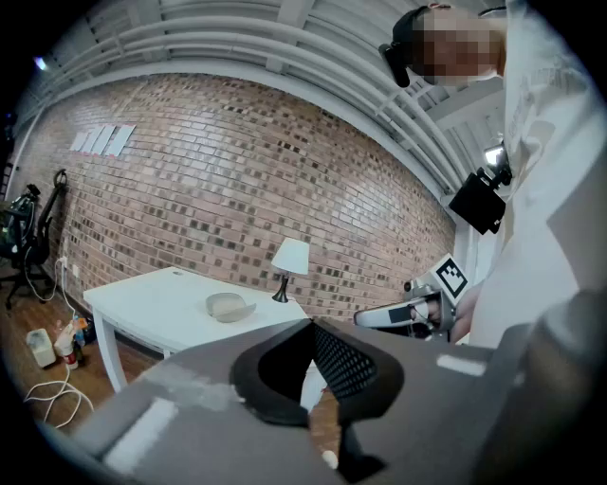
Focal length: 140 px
Q: is pixel (x=397, y=182) nearer to camera compared to pixel (x=266, y=171)
Format: JSON
A: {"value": false}
Q: Calculate the distance from pixel (x=397, y=182) to pixel (x=266, y=171). In inches, please. Format: JSON
A: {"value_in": 51}
Q: So how far away from us is pixel (x=303, y=260) in this picture (inches)? Format: JSON
A: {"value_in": 30}
Q: By what amount is pixel (x=421, y=201) deeper than pixel (x=351, y=220) (inches)? Format: JSON
A: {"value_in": 14}
Q: Depth of pixel (x=348, y=263) from the viewer (inches)? Format: JSON
A: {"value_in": 42}
Q: What's the range from the camera to pixel (x=346, y=200) (inches)? Format: JSON
A: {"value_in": 42}
Q: Not the pixel distance, the real one: how far is pixel (x=351, y=220) from pixel (x=303, y=260) (inches)? Format: JSON
A: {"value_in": 22}
Q: distance from pixel (x=348, y=263) to pixel (x=346, y=200) (inches)? Format: JSON
A: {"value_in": 19}
